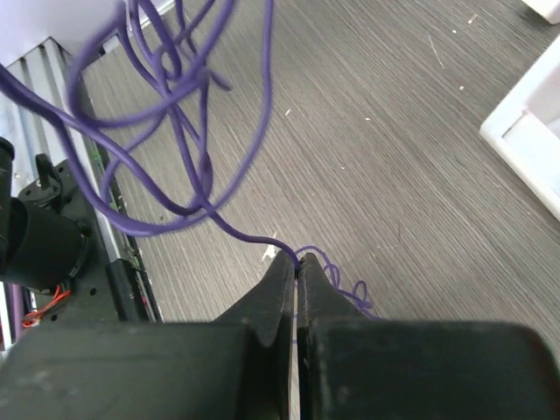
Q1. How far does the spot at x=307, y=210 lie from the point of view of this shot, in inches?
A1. Maybe 11.2 inches.

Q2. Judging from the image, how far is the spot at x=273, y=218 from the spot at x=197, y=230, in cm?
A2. Around 6.6 centimeters.

